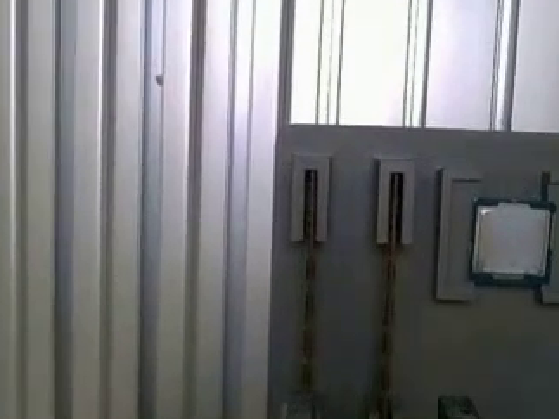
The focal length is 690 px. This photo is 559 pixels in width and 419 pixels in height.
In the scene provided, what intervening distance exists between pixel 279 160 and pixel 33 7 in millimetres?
129

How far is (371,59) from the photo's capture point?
307 mm

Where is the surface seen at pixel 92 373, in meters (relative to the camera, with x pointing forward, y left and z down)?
(0.327, 0.088, 0.077)

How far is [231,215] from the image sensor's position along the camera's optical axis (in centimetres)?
31.7

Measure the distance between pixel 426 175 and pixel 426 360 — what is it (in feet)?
0.279

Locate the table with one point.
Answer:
[35, 241]

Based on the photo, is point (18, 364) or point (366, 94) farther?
point (18, 364)

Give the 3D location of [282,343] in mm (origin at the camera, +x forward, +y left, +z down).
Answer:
(314, -2, 62)

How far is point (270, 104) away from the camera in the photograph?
31.2 cm

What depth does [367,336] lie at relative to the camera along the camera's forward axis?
1.016 feet

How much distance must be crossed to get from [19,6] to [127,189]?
0.309 feet

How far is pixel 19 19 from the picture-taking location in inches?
12.46

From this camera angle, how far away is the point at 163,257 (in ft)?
1.052

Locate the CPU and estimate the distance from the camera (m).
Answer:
[514, 241], 0.291 m

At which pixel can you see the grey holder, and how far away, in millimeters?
(468, 378), 308 millimeters

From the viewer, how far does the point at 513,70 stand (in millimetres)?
303

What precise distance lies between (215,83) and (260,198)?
55 millimetres

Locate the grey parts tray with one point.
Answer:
(554, 378)

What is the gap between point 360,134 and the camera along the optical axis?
30.3 cm

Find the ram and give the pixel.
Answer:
(388,310)
